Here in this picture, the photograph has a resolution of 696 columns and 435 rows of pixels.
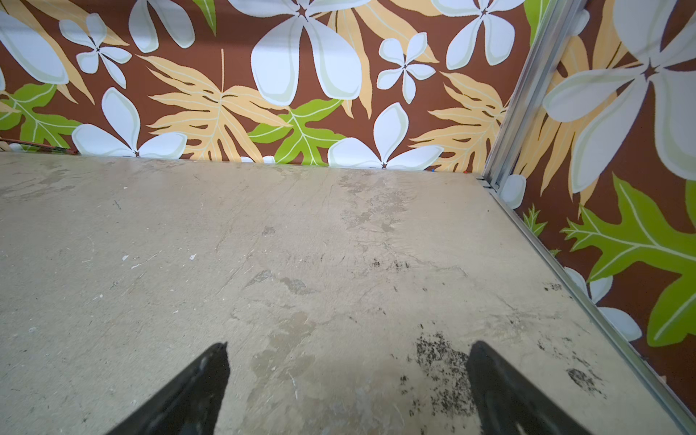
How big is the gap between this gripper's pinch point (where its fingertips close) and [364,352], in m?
0.122

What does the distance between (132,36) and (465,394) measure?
2.032 feet

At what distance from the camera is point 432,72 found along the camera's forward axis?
1.360ft

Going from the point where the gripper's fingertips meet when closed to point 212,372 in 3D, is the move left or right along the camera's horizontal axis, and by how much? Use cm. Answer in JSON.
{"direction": "left", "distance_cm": 4.7}

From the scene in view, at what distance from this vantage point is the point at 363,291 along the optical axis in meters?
0.250

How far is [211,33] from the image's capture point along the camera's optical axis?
1.265ft

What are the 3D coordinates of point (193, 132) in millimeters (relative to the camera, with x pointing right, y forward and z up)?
(-298, 474, 153)

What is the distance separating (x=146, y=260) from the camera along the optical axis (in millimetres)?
267

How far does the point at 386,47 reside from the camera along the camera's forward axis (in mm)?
395

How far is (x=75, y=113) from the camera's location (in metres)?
0.456

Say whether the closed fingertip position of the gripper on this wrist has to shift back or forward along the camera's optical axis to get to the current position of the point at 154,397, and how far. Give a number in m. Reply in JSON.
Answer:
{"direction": "back", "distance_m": 0.028}

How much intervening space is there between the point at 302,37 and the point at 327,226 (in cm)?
28.8

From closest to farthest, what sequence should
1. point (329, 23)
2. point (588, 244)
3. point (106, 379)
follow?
point (106, 379)
point (588, 244)
point (329, 23)

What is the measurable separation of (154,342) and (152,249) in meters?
0.118

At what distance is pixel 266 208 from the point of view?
351 mm

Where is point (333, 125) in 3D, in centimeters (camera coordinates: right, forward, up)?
(-2.5, 46.5, 16.2)

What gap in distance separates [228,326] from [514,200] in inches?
20.28

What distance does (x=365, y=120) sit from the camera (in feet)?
1.506

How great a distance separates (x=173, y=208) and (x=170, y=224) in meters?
0.036

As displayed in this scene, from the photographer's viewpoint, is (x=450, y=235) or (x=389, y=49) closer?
(x=450, y=235)

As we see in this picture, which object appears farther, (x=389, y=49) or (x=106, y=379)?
(x=389, y=49)

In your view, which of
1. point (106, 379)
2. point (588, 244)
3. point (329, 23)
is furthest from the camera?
point (329, 23)

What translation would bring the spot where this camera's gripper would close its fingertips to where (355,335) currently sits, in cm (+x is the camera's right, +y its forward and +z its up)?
(0.8, 11.9, -4.6)

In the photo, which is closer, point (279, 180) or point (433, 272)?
point (433, 272)

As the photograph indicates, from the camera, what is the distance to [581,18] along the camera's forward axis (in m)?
0.345

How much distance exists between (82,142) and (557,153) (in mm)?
864

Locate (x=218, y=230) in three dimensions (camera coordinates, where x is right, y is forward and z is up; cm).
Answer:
(-16.2, 31.0, -1.6)
